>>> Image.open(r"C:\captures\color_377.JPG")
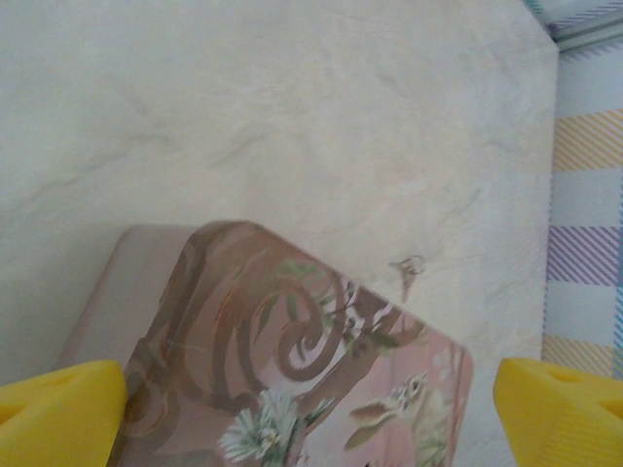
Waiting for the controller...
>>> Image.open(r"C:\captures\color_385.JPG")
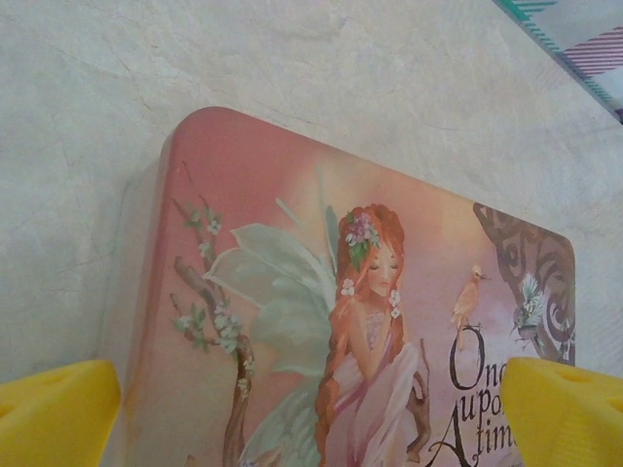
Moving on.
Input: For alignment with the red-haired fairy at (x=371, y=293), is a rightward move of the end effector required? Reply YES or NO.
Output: YES.
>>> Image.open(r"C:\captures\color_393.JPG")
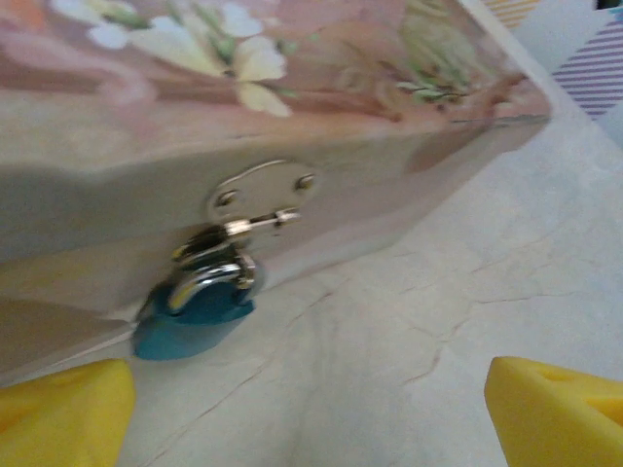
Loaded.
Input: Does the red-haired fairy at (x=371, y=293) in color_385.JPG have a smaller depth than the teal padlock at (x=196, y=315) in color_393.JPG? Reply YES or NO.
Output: NO.
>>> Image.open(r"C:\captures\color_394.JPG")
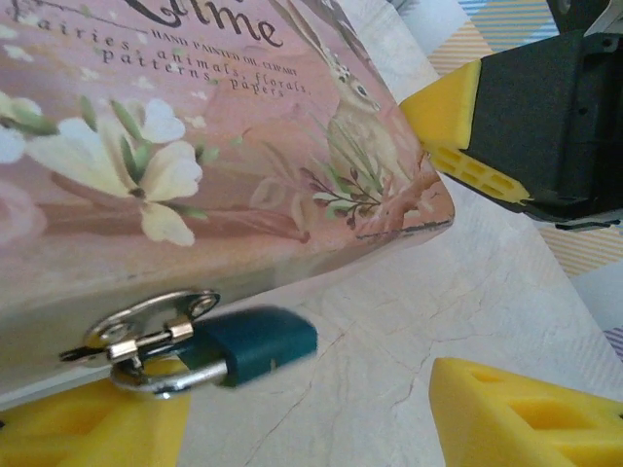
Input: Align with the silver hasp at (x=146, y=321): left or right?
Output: Left.
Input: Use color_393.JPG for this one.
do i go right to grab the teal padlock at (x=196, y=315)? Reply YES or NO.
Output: NO.
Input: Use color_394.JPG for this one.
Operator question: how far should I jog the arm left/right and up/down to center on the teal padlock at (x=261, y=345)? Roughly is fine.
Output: Left: 1 cm / up: 3 cm.
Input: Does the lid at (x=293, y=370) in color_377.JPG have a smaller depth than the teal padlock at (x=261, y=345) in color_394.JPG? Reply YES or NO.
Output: NO.
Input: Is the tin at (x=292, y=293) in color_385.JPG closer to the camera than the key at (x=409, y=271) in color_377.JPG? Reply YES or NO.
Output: YES.
